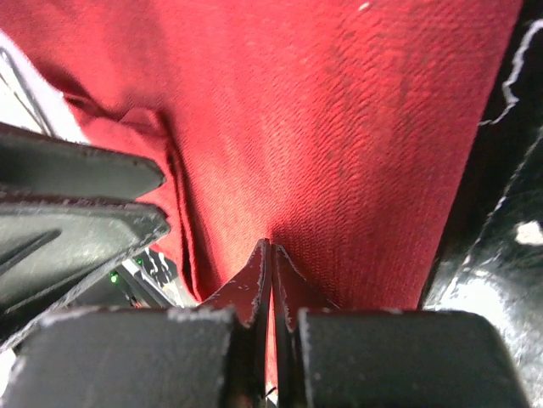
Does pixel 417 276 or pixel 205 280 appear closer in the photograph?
pixel 417 276

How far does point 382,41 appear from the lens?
0.257ft

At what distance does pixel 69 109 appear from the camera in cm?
21.5

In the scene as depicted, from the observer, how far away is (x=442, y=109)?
78 millimetres

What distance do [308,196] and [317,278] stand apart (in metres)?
0.038

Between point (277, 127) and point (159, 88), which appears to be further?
point (159, 88)

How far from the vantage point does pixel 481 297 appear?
96mm

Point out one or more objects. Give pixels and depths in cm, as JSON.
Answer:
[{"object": "napkin", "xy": [339, 127], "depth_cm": 9.7}]

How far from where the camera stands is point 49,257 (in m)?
0.111

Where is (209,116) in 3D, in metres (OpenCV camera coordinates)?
(-0.027, -0.038, 0.140)

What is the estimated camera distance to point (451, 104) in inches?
3.00

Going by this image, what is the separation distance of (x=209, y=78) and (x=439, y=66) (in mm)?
85

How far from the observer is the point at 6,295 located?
0.114 m

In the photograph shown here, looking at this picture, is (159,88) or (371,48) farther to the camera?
(159,88)

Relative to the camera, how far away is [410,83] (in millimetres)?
79

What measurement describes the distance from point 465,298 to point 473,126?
54 mm

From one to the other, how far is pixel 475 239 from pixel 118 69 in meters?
0.187

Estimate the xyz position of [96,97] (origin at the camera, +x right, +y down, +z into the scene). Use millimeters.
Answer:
(-114, -70, 210)
